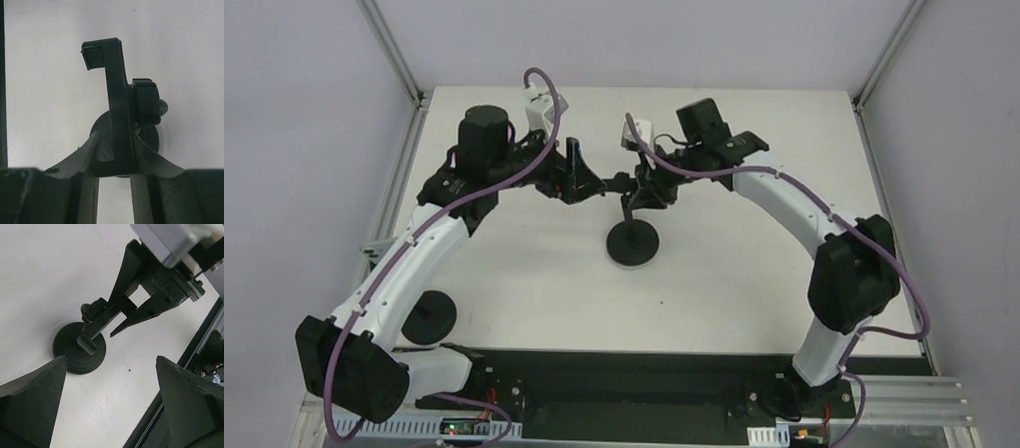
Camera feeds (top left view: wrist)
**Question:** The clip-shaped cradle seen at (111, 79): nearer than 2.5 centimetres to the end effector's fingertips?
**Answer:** No

